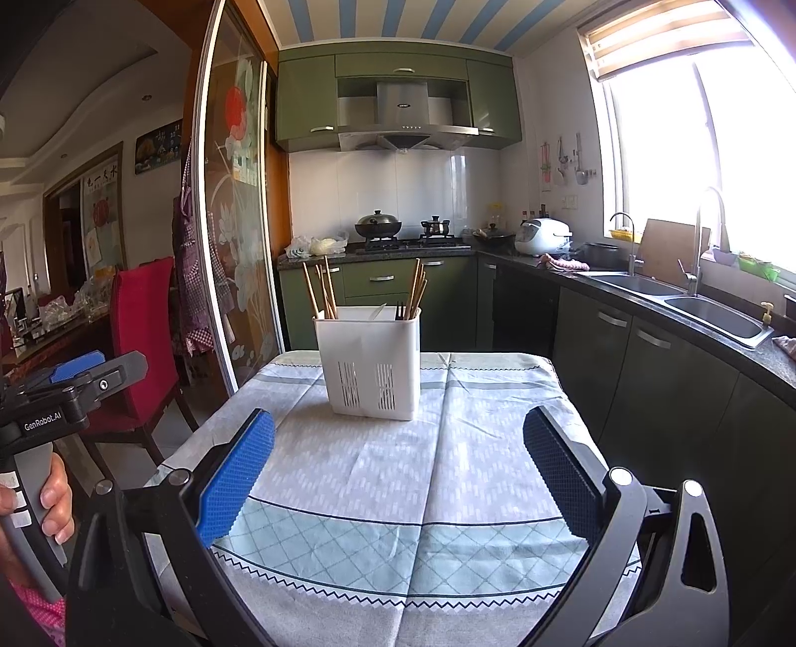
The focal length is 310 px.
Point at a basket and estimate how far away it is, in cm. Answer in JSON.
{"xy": [368, 358], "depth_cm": 40.9}
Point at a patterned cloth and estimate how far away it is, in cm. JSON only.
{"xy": [424, 531], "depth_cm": 25.5}
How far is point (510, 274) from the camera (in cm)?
147.4
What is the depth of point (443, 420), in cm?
42.9
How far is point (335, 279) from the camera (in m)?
1.852
